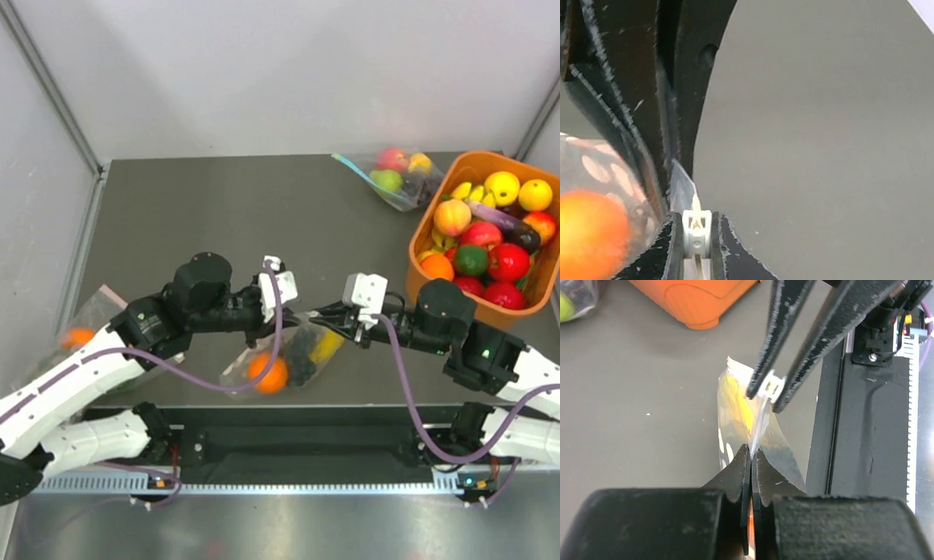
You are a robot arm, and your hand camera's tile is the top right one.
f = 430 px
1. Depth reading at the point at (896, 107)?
Somewhere near 0.671 m.
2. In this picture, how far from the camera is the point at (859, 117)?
I'd estimate 0.634 m.
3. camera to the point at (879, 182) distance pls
Somewhere near 0.569 m.
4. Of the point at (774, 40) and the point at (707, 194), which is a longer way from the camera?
The farther one is the point at (774, 40).
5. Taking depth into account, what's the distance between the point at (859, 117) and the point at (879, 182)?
It's about 0.110 m.
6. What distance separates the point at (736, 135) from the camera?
The camera is 0.549 m from the point at (736, 135).
